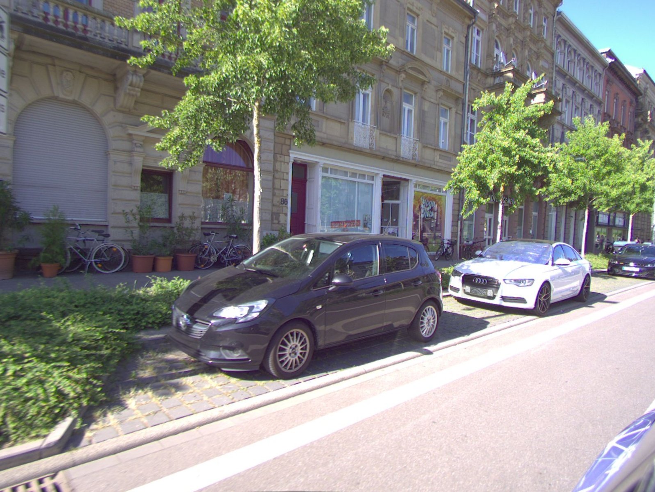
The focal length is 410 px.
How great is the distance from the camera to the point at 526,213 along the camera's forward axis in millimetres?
28056

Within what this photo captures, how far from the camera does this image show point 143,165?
10.6 meters

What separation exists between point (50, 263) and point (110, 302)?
4289 millimetres

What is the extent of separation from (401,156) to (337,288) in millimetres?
13904

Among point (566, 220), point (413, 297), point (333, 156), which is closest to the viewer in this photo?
point (413, 297)

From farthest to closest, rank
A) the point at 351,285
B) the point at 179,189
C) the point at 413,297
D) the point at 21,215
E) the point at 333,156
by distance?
1. the point at 333,156
2. the point at 179,189
3. the point at 21,215
4. the point at 413,297
5. the point at 351,285

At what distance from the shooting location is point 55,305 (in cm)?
460

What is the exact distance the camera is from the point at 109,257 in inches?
372

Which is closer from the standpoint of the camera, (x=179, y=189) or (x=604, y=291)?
(x=179, y=189)

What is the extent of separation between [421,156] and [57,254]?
1507 cm

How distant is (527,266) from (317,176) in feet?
26.7

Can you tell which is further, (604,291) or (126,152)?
(604,291)

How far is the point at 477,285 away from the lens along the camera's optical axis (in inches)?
339

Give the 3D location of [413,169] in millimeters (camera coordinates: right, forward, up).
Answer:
(3819, 18503, 3312)

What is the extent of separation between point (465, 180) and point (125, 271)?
10893 mm

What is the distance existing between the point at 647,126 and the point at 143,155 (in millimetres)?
57435

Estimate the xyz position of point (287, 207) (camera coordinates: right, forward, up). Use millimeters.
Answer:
(-1360, 13682, 1252)

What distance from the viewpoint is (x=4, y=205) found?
7699 mm

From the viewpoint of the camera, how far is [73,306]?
5098 mm

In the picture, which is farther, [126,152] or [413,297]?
[126,152]

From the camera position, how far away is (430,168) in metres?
19.5

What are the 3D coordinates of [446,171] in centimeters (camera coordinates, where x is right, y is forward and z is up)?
(577, 2034, 347)

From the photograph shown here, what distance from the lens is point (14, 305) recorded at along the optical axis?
14.4ft
